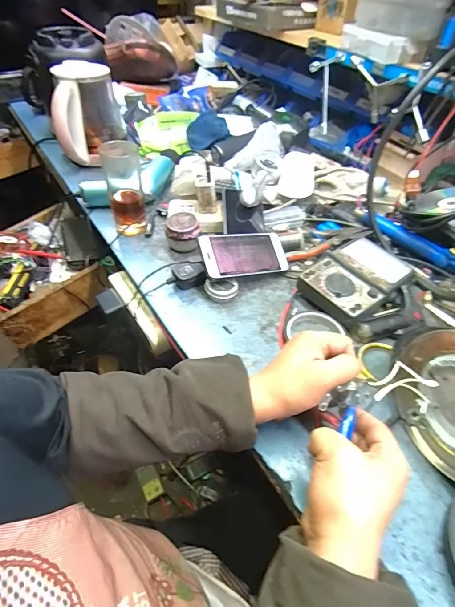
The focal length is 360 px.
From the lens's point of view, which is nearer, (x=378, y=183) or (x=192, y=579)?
(x=192, y=579)

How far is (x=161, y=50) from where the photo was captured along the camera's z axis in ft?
3.677

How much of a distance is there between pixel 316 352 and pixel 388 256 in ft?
1.113

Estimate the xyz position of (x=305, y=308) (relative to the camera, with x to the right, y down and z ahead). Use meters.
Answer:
(0.124, 0.007, 0.565)

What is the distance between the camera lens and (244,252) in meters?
0.586

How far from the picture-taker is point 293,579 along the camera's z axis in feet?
0.878

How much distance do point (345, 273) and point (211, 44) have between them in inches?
45.06

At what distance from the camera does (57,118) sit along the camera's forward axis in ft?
2.532

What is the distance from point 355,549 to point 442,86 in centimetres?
68.3

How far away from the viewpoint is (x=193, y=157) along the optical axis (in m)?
0.866

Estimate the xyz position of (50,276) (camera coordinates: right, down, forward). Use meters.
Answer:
(-0.391, -0.060, 0.783)

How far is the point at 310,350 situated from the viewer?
0.380 m

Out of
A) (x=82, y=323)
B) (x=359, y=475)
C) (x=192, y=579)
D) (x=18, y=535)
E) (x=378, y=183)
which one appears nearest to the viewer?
(x=18, y=535)

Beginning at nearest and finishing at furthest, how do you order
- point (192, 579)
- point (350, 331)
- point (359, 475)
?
point (359, 475) → point (192, 579) → point (350, 331)

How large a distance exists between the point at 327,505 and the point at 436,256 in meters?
0.508

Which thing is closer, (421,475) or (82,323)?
(421,475)

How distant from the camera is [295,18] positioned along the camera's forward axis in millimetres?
842

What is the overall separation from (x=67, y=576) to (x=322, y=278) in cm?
46.1

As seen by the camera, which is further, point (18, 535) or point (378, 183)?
point (378, 183)

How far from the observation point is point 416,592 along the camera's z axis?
31.9 centimetres

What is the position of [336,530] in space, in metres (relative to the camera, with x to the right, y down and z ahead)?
(0.084, 0.175, 0.274)

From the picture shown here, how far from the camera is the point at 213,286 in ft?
1.832

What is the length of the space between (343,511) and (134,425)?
0.207 meters
